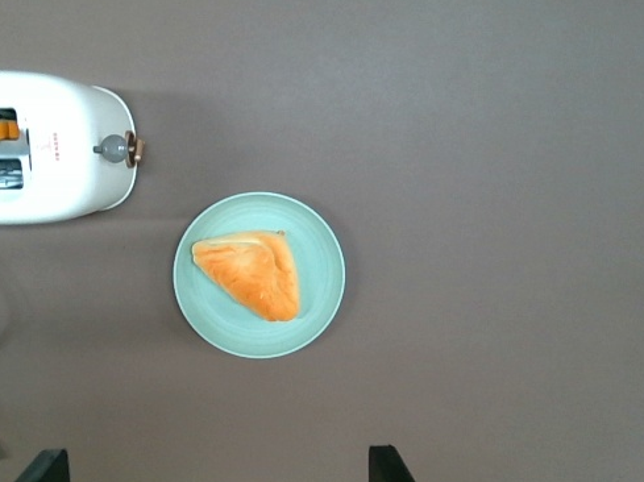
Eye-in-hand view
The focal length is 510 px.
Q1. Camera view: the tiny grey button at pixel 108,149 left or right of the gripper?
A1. left

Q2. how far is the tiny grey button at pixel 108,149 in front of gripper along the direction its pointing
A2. 30.5 centimetres

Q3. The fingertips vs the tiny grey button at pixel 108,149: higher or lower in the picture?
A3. lower

